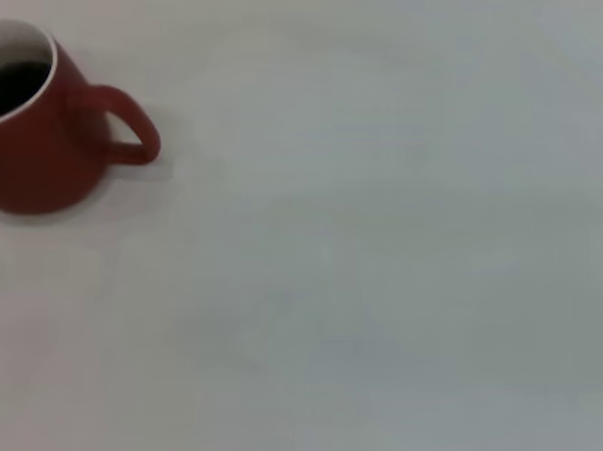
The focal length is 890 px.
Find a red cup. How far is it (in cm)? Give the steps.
Location: (35, 158)
Endpoints: (59, 45), (59, 209)
Size in the image = 209 - 45 = 164 px
Physical size: about 10.1 cm
Distance = focal length * physical size / size in the image = 890 * 10.1 / 164 = 54.8 cm
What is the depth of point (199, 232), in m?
0.548
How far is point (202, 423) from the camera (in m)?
0.489
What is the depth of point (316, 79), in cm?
60.6
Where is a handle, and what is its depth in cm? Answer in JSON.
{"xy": [100, 98], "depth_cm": 51.1}
